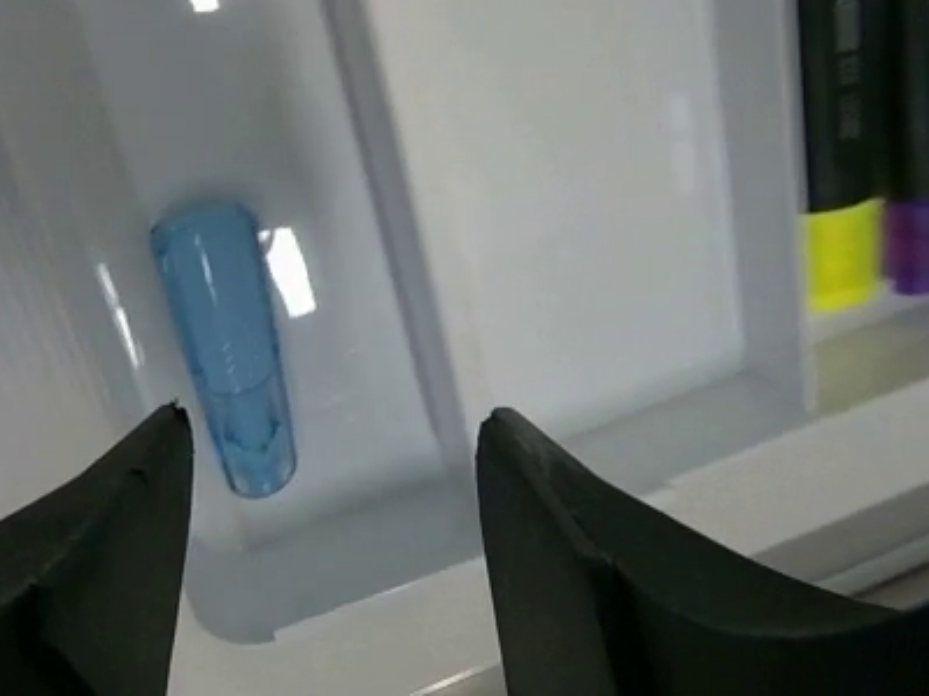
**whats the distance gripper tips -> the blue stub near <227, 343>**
Measured at the fingertips, my distance to the blue stub near <227, 343> is 3.6 in.

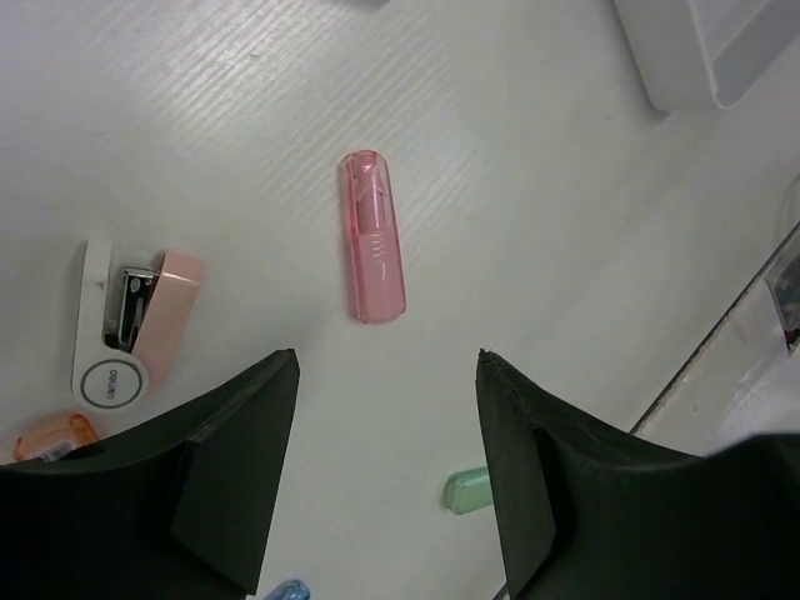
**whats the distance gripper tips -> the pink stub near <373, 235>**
Measured at the fingertips, my distance to the pink stub near <373, 235> is 3.9 in.

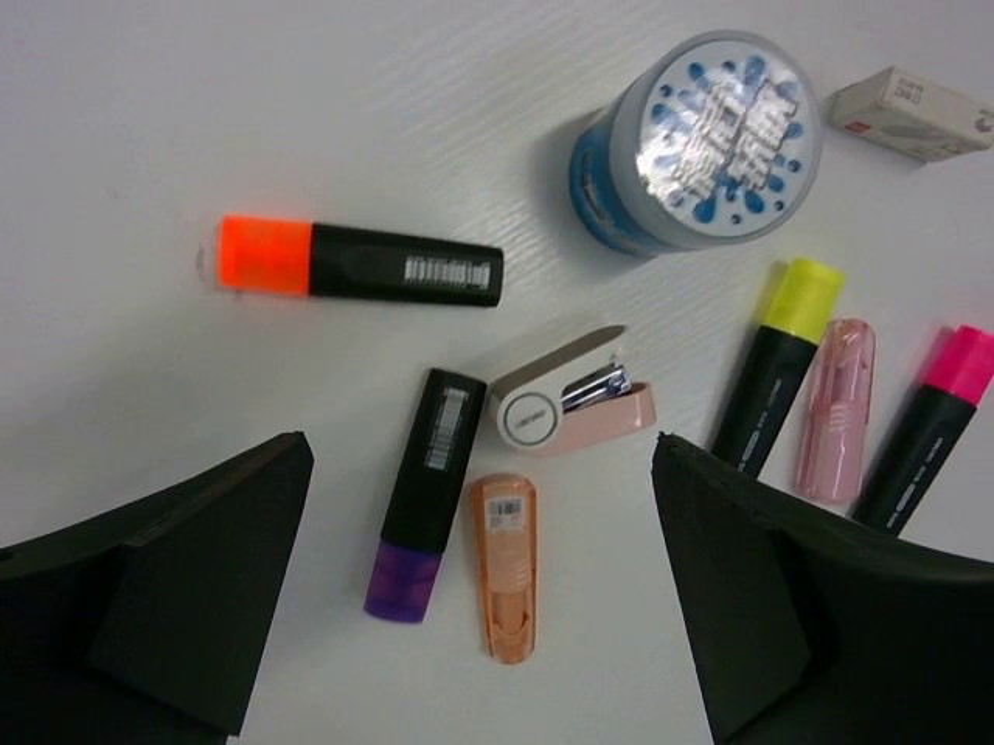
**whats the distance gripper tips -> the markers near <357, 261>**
Measured at the fingertips, my distance to the markers near <357, 261> is 4.2 in.

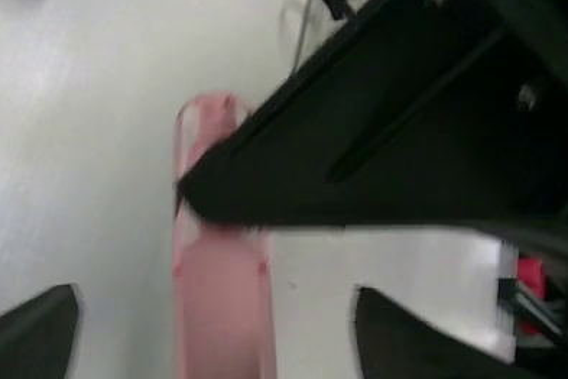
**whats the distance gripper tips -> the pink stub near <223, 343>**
Measured at the fingertips, my distance to the pink stub near <223, 343> is 0.9 in.

